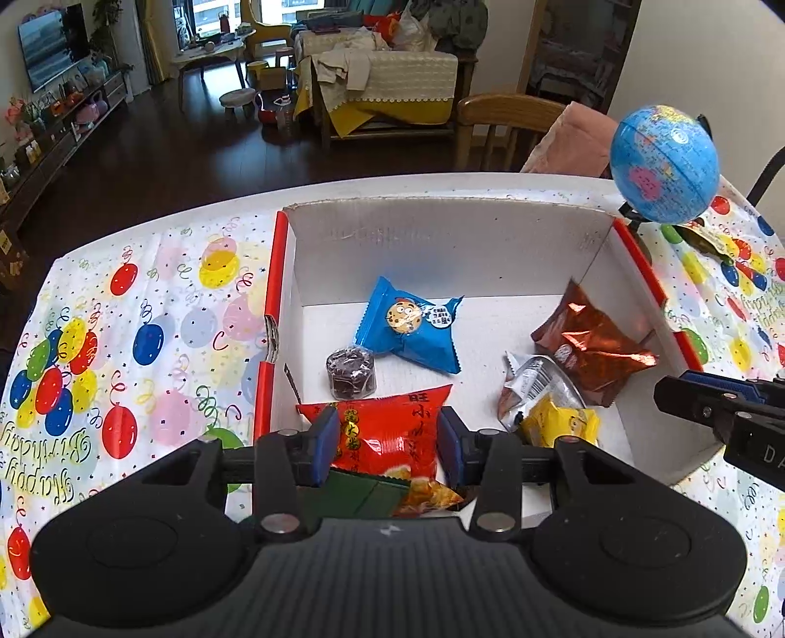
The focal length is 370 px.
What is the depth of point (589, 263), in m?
0.31
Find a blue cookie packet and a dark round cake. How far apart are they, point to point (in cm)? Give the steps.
Blue cookie packet: pixel (409, 329), depth: about 27.1 cm
Dark round cake: pixel (351, 372), depth: about 25.3 cm
Difference across the image: about 5.1 cm
Depth difference = 27.1 - 25.3 = 1.8 cm
Straight-line distance = sqrt(difference across the image^2 + depth difference^2) = sqrt(5.1^2 + 1.8^2) = 5.4 cm
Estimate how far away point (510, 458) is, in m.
0.09
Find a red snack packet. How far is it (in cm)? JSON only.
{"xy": [387, 427], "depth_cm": 20.0}
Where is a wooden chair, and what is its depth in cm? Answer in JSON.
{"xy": [500, 122], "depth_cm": 66.9}
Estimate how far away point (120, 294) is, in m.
0.32
